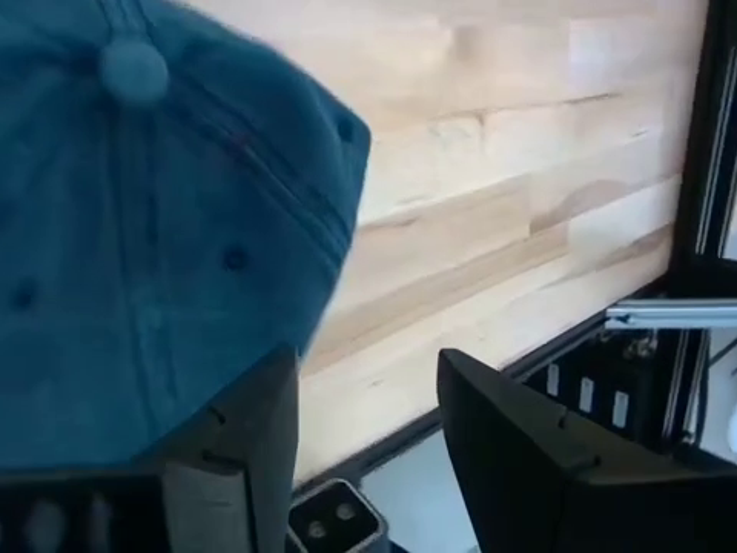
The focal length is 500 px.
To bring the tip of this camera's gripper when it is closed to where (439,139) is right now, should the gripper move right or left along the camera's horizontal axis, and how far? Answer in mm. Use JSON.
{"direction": "right", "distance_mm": 40}

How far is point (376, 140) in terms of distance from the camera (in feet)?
0.887

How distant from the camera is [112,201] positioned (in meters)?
0.158

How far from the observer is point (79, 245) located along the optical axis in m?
0.158

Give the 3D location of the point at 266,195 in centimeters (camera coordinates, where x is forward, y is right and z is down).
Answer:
(17.4, -3.6, -2.9)

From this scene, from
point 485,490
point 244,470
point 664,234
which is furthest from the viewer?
point 664,234

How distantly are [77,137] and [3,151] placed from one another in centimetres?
2.1

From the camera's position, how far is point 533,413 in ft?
0.248

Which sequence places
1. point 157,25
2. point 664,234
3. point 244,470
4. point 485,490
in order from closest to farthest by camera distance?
point 244,470, point 485,490, point 157,25, point 664,234

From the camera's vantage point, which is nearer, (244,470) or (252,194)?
(244,470)

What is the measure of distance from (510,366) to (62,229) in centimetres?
34.4

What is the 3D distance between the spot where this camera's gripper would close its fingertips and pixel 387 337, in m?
0.208

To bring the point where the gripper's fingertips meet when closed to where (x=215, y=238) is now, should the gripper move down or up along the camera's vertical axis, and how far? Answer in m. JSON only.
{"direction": "up", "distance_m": 0.034}

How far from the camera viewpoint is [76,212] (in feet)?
0.508

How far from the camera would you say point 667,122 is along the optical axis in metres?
0.466

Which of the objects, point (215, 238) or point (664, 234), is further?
point (664, 234)

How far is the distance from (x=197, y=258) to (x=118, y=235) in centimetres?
2.8

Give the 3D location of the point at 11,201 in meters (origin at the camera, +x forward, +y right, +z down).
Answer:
(0.145, -0.111, -0.023)

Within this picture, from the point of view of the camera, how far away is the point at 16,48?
133 mm

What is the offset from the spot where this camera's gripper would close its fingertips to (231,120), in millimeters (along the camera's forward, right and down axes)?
(52, -47, -72)

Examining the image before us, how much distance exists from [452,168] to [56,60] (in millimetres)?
225

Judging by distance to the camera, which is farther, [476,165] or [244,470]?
[476,165]

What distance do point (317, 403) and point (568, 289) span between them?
25.3cm

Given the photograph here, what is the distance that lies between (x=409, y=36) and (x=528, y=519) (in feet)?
0.828

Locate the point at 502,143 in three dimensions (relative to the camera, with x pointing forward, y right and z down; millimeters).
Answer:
(336, 88, -88)

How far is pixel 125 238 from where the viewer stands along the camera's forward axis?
16.4 cm

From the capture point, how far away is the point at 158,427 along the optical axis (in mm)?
188
